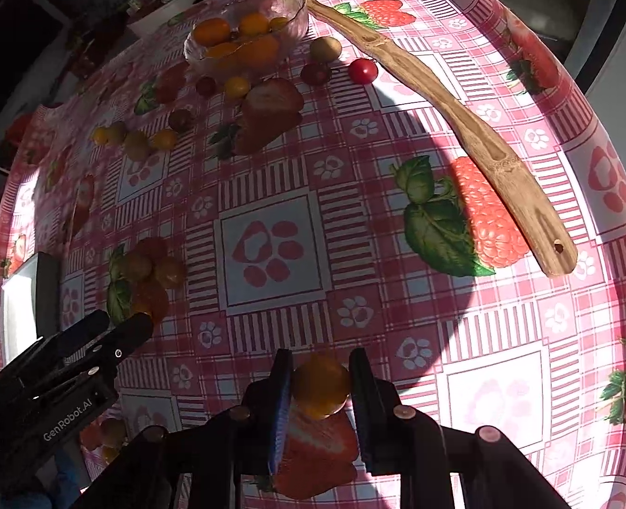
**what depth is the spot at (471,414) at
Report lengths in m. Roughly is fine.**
Approximately 0.13 m.

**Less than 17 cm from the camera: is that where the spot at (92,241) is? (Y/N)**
N.

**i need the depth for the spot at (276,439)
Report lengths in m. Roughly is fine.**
Approximately 0.07 m.

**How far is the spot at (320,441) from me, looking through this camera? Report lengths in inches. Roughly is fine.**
Approximately 6 in.

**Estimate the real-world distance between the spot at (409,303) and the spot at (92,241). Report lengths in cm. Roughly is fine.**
Approximately 30 cm.

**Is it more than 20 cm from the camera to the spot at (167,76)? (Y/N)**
Y.

